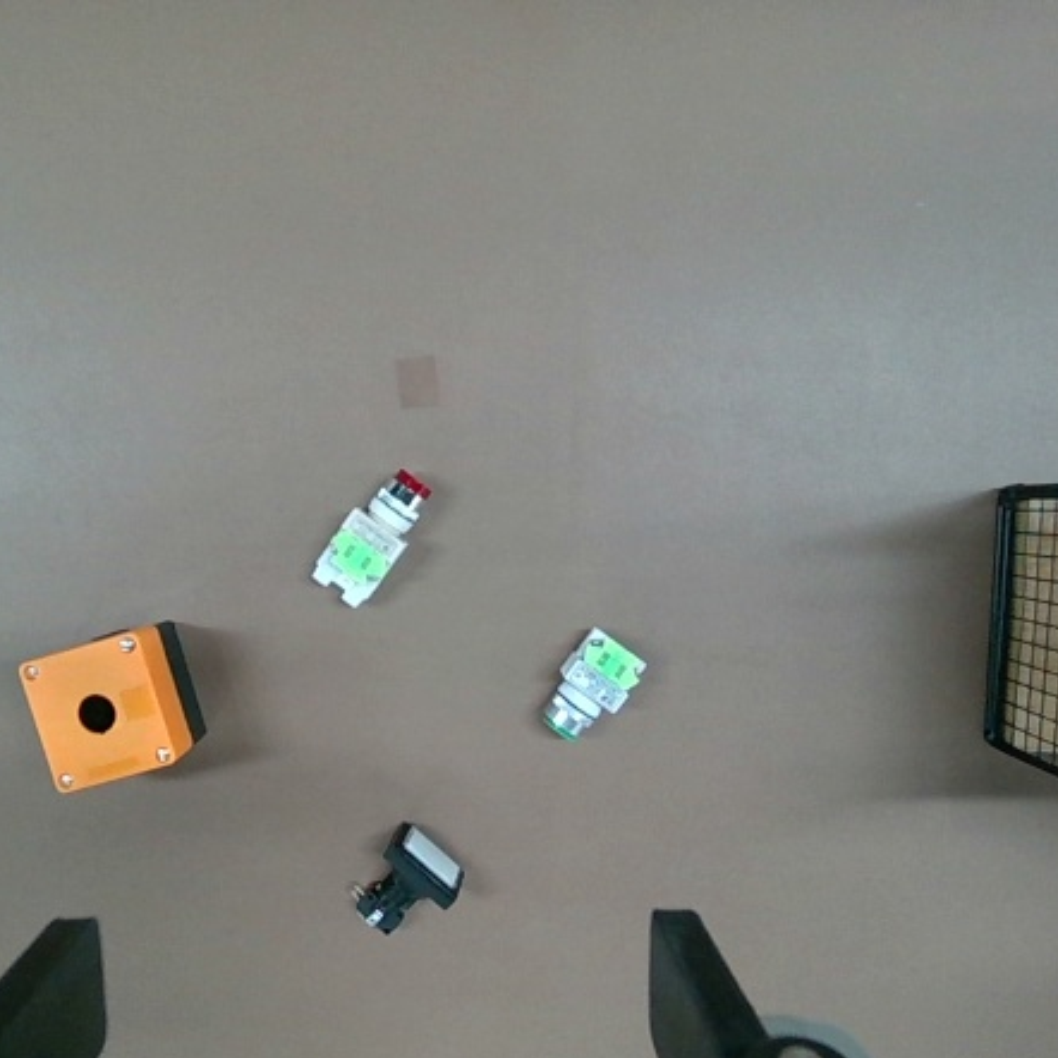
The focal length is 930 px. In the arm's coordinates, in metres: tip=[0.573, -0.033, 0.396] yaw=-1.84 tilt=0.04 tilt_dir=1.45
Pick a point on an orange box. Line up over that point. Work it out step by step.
Orange box: pixel (111, 700)
Spot straight below the gripper: (452, 624)
Offset right in the image ≈ -0.183 m
Offset up in the image ≈ -0.028 m
Image right, in the arm's axes = (cos(yaw), sin(yaw)) = (cos(-1.84), sin(-1.84)) = (-0.266, -0.964)
Image up, in the arm's axes = (-sin(yaw), cos(yaw)) = (0.964, -0.266)
Move = offset right × image right + offset up × image up = -0.183 × (-0.266, -0.964) + (-0.028) × (0.964, -0.266) = (0.022, 0.184) m
Goal = tip + move = (0.573, -0.033) + (0.022, 0.184) = (0.595, 0.151) m
Distance to move = √(0.022² + 0.184²) = 0.185 m
Lined up before the move (within 0.02 m)? 0.185 ≥ 0.02, so no
